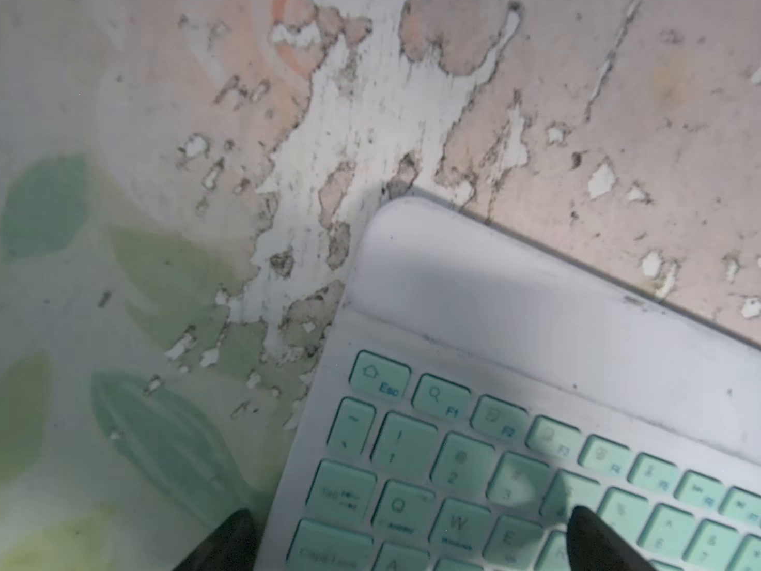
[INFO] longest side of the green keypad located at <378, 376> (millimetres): 14
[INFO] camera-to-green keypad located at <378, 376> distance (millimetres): 84
